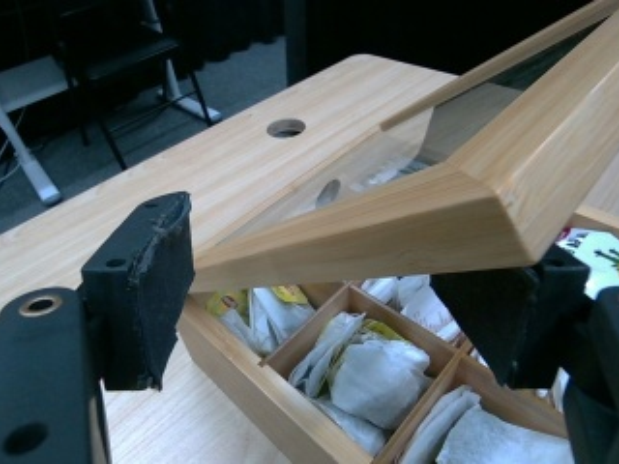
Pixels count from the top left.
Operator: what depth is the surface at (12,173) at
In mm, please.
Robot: 1766 mm.
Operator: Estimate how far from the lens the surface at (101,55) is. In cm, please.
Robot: 149.8 cm.
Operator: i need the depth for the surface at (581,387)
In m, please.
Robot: 0.074 m.
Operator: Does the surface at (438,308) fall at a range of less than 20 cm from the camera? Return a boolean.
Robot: False
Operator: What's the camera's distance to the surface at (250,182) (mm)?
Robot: 455 mm.
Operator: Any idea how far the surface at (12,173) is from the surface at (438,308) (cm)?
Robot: 207.7 cm.
